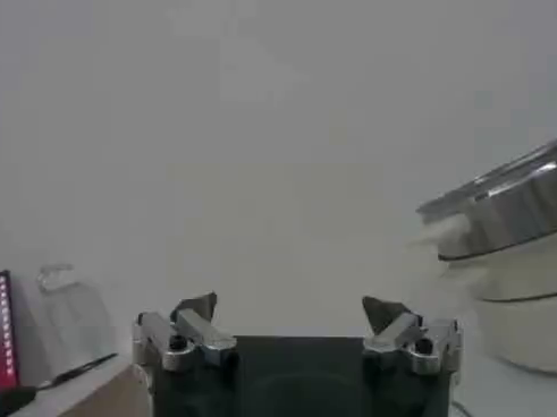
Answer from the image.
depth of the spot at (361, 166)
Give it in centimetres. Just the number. 71.0
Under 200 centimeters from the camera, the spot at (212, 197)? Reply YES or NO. YES.
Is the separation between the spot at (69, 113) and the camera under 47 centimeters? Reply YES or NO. NO.
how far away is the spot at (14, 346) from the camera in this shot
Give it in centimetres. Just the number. 67.2
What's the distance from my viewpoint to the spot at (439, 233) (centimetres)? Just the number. 42.8
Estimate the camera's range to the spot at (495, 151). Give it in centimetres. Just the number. 73.0
